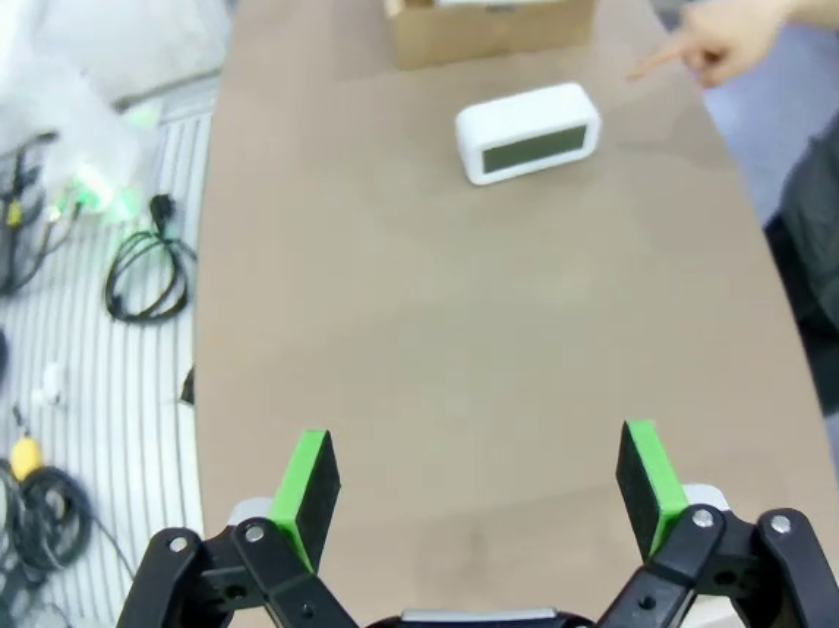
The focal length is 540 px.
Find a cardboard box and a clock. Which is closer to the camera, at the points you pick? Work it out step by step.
Cardboard box: pixel (431, 34), depth ≈ 56.5 cm
Clock: pixel (532, 131), depth ≈ 48.1 cm
Comparison: 48.1 < 56.5
Answer: clock
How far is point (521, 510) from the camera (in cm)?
42.0
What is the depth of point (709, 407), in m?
0.443
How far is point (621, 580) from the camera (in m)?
0.391
